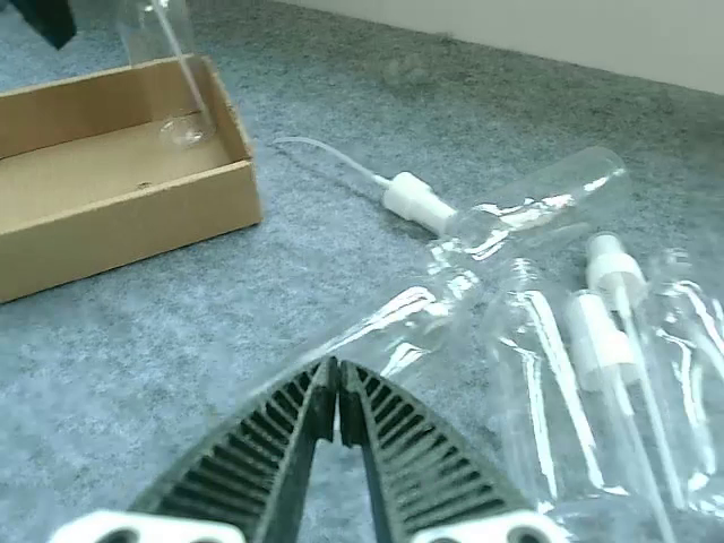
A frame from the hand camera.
The scene depth at the surface at <541, 207> is 291 mm.
The surface at <652, 518> and the surface at <119, 498> sit about 191 mm from each other.
The distance between the camera and the surface at <182, 131> comes out to 356 mm.
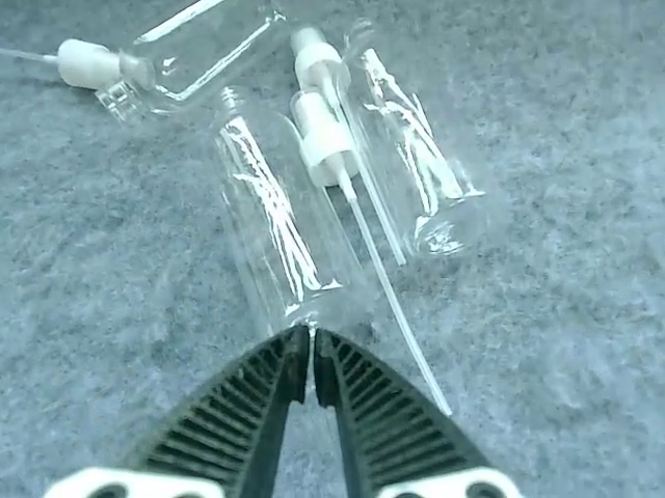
The scene depth at the surface at <418, 418> is 93 mm.
The surface at <92, 416> and the surface at <587, 77> sit about 251 mm from each other.
The distance between the camera and the surface at <114, 165> comes out to 223 mm.
